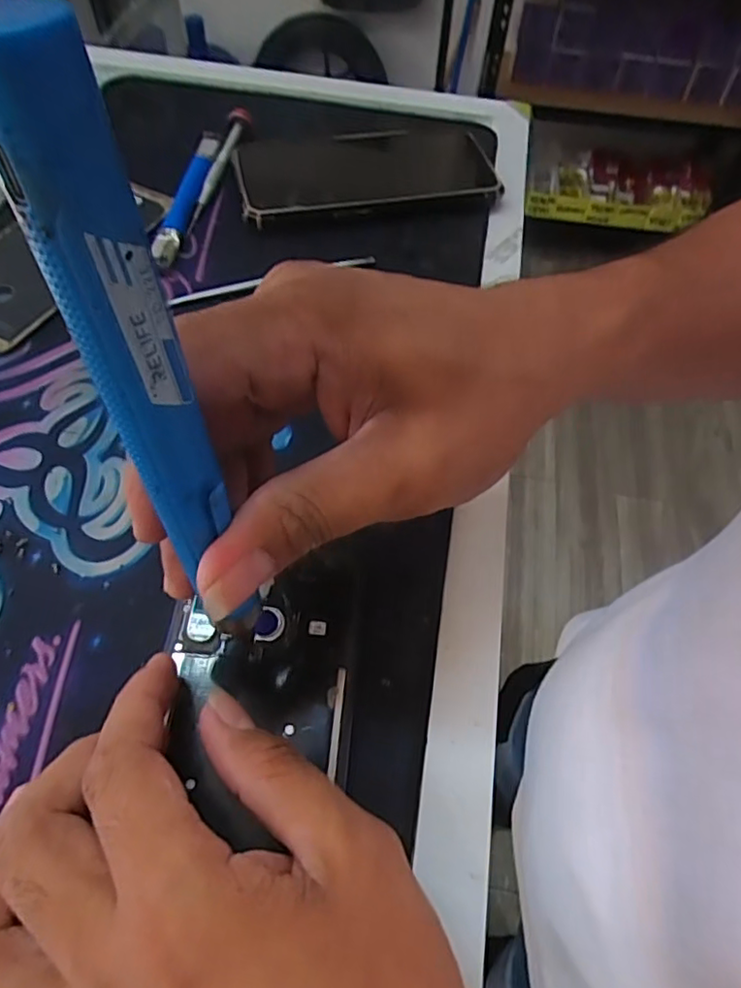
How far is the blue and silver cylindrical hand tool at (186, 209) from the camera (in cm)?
39.0
